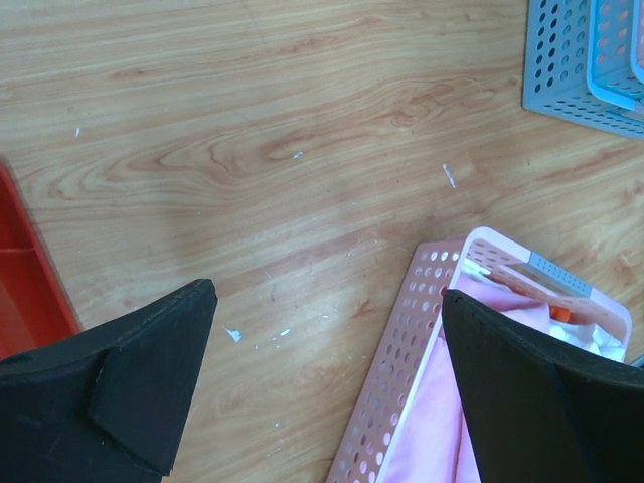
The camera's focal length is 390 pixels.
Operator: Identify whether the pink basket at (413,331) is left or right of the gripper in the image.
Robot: To reach the pink basket at (413,331), the hand has to go right.
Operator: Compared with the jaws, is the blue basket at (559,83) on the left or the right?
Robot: In this image, the blue basket at (559,83) sits on the gripper's right.
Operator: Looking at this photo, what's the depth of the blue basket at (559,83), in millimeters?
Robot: The camera's distance to the blue basket at (559,83) comes out to 376 millimetres.
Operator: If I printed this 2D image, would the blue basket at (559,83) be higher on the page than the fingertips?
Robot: Yes.
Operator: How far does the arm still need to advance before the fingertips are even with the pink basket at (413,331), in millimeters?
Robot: Moving straight along its axis, the tool tip reaches the level of the pink basket at (413,331) after 71 millimetres.
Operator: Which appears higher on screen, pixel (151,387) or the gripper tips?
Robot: The gripper tips are higher in the picture.
